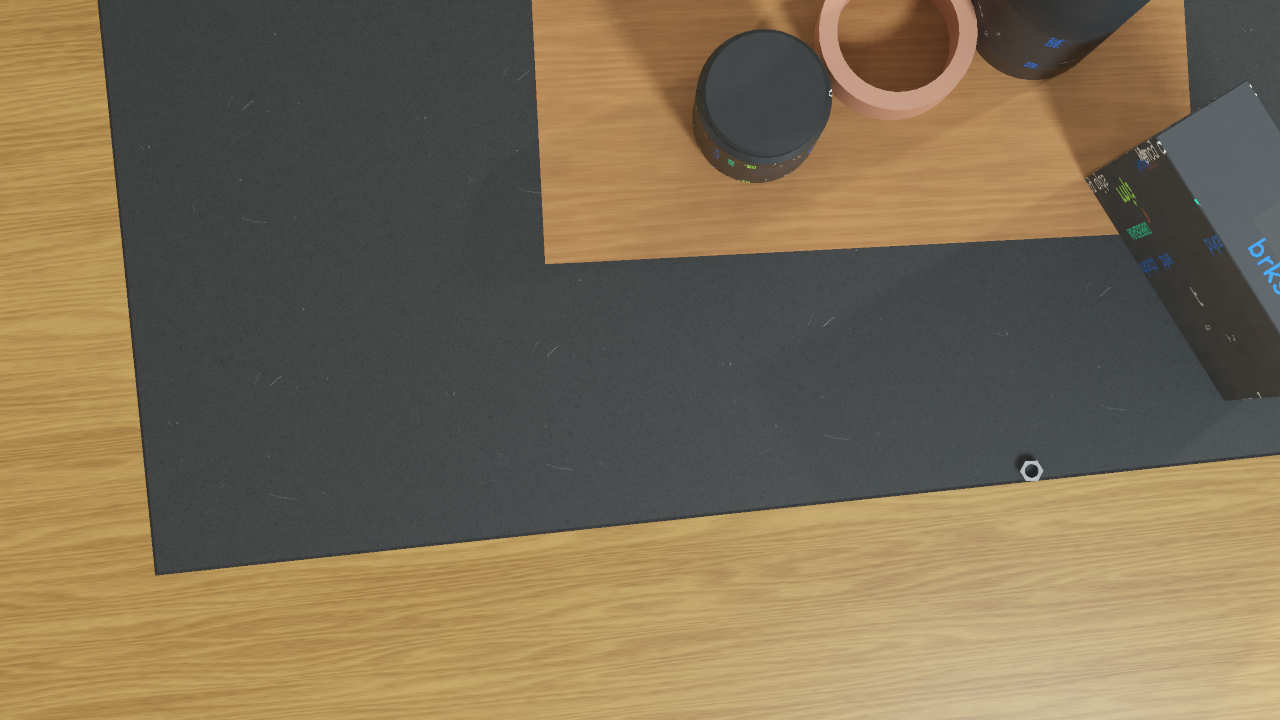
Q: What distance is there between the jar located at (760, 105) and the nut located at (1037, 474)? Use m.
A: 0.31 m.
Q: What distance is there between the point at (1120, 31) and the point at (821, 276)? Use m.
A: 0.25 m.
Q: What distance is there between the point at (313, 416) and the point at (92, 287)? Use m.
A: 0.97 m.
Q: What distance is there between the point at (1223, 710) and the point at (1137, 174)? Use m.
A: 1.15 m.
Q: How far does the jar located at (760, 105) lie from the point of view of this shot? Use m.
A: 1.46 m.
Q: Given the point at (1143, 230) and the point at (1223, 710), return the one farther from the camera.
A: The point at (1223, 710).
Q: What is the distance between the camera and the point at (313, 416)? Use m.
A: 1.59 m.
